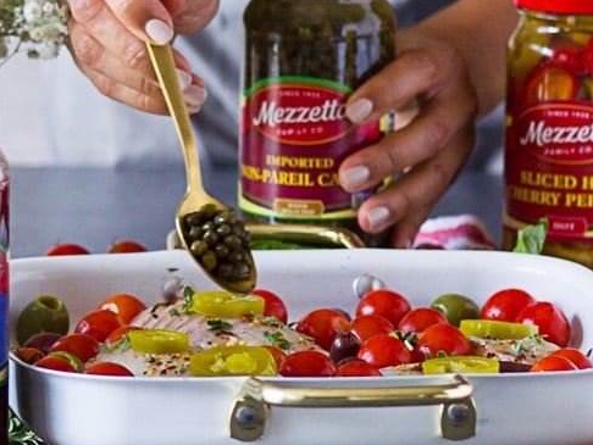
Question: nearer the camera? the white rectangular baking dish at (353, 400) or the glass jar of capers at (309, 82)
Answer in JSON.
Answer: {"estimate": "white rectangular baking dish"}

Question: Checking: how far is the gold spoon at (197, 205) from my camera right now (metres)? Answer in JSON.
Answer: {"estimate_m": 1.42}

